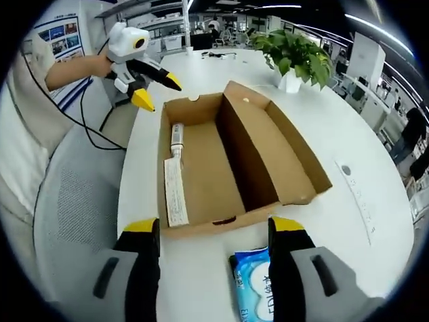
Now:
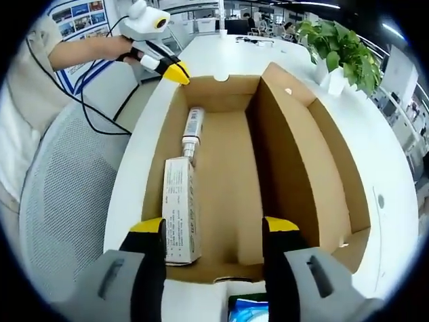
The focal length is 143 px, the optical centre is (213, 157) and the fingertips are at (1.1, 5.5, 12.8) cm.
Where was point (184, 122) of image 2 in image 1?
[170, 134]
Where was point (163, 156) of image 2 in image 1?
[162, 159]
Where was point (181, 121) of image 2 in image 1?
[168, 134]
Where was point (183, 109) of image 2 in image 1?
[167, 125]
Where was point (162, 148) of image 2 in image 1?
[160, 154]
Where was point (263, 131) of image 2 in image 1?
[229, 134]
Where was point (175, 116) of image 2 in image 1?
[164, 131]
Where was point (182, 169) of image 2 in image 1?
[177, 164]
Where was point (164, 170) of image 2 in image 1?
[164, 167]
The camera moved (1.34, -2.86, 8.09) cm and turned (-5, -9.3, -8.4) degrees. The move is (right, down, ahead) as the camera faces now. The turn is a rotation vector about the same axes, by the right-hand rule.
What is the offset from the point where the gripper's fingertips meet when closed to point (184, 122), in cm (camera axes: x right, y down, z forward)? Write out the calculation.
Same point in image 1: (170, 134)
Lens distortion: too large to triangulate
Depth by eye: about 25.2 cm
Right of the camera: about -5.3 cm
Down from the camera: about -6.4 cm
Offset = (right, down, depth) - fingertips = (-5.3, -6.4, 25.2) - (1.1, 5.5, 12.8) = (-6.4, -11.9, 12.4) cm
Between the fingers? no
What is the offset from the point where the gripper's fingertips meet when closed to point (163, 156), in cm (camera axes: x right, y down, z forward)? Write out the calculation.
Same point in image 1: (162, 159)
Lens distortion: small
Corrected for the turn = (162, 159) rotated by (5, 9.3, 8.4) degrees = (188, 141)
Disparity in x = 188 - 163 = 25 px
Pixels from centre = 188 - 213 = -25 px
Depth = (focal length * move right - pixels from centre * move ahead) / disparity = (143 * 1.34 - (-25) * 8.09) / 25 = (191.62 - (-202.25)) / 25 = 393.87 / 25 = 15.8 cm
Right of the camera: about -5.8 cm
Down from the camera: about -0.1 cm
Offset = (right, down, depth) - fingertips = (-5.8, -0.1, 15.8) - (1.1, 5.5, 12.8) = (-6.9, -5.6, 3.0) cm
Between the fingers? no
